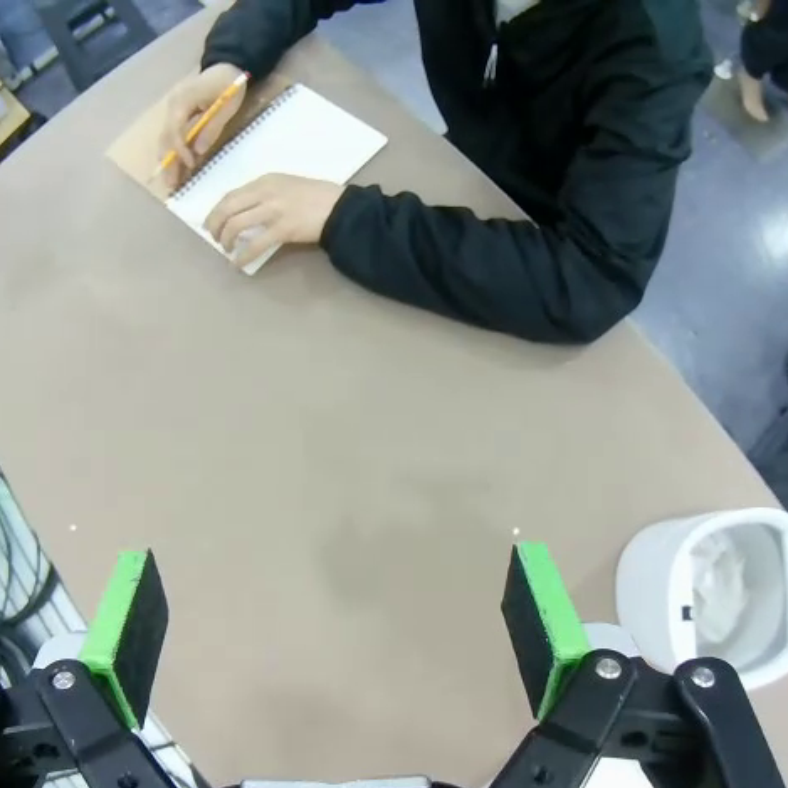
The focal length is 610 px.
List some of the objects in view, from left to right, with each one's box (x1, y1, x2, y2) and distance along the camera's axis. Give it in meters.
- white spiral notebook: [166, 84, 386, 252]; 0.619 m
- white tissue: [691, 534, 748, 644]; 0.461 m

